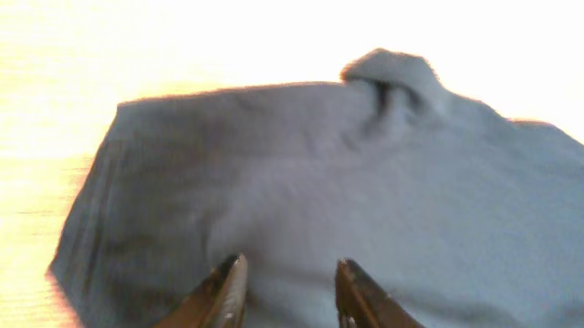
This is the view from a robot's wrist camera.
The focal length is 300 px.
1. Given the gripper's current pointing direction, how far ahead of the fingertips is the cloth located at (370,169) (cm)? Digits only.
9.0
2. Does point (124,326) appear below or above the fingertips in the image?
Below.
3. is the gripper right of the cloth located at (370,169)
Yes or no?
No.
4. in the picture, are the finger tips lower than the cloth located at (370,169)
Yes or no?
Yes.
